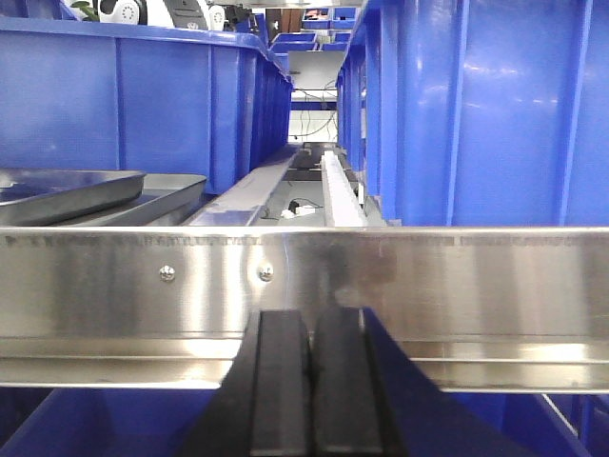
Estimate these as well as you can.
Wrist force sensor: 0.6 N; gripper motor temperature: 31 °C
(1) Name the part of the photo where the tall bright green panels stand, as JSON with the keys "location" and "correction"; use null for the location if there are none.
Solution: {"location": null, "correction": "The tall panels are blue, not green."}
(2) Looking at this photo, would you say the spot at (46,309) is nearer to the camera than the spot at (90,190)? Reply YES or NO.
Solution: YES
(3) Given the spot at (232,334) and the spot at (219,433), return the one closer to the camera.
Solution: Between the spot at (219,433) and the spot at (232,334), the nearer to the camera turns out to be the spot at (219,433).
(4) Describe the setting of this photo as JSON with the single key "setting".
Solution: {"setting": "equipment with shiny metal framework and upright panels"}
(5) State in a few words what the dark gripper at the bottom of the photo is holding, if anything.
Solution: Nothing visible
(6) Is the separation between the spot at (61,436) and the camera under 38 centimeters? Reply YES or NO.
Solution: NO
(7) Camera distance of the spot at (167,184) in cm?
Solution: In camera coordinates, the spot at (167,184) has a depth of 49.5 centimeters.
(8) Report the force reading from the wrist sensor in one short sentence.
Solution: The wrist force sensor reads 0.6 N.
